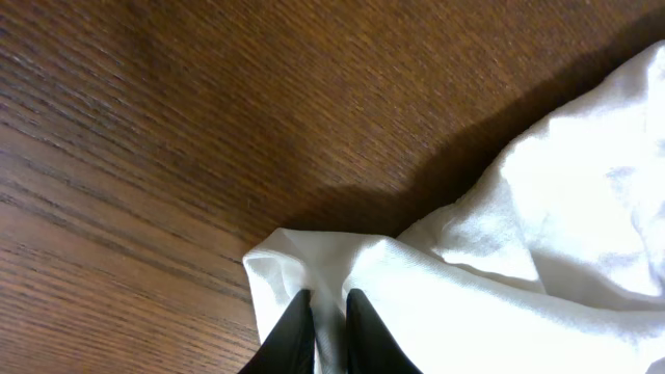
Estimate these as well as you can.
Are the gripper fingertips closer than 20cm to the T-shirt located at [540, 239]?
yes

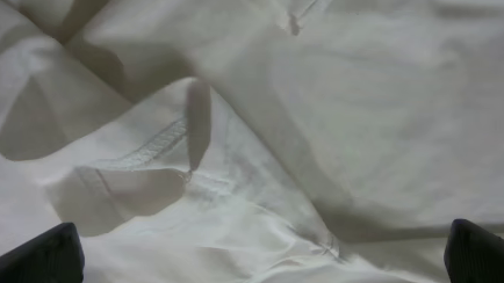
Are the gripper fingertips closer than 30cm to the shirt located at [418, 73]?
yes

